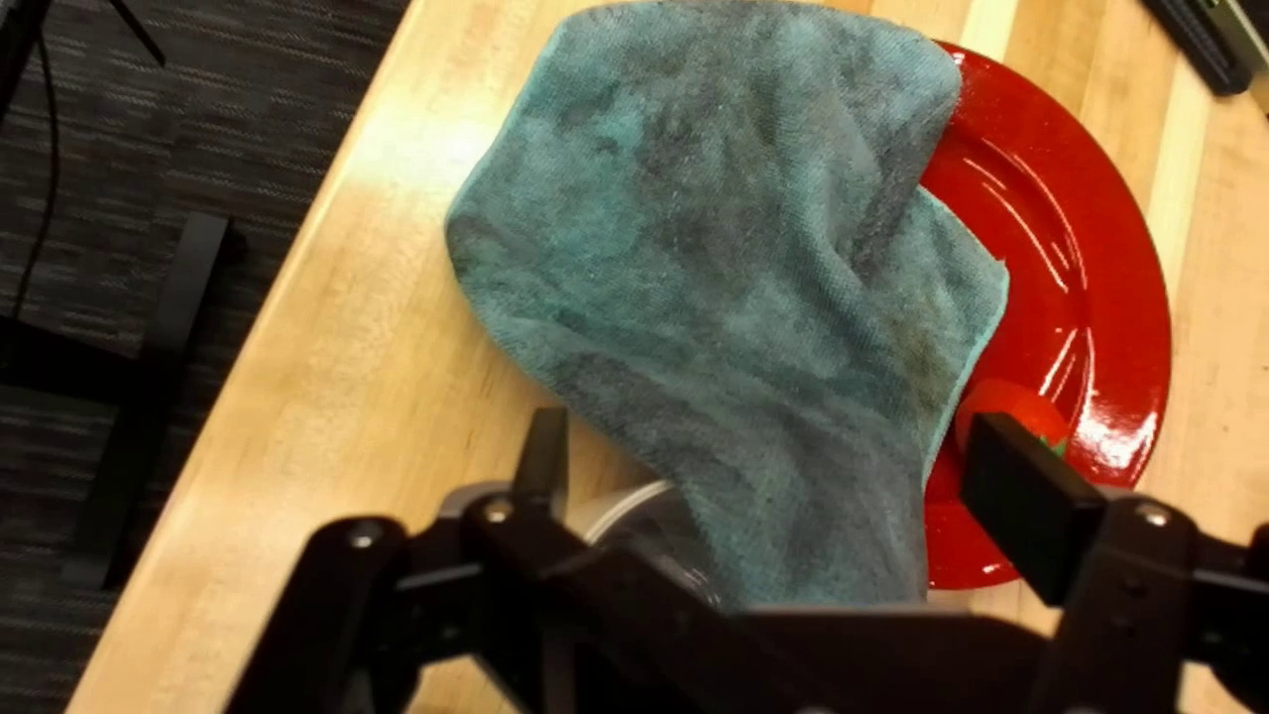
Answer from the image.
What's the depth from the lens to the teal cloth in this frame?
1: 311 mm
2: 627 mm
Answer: 1
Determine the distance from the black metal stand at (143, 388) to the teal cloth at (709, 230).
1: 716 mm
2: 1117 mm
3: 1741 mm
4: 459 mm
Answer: 2
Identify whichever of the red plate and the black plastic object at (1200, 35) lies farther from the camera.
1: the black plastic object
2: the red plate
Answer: 1
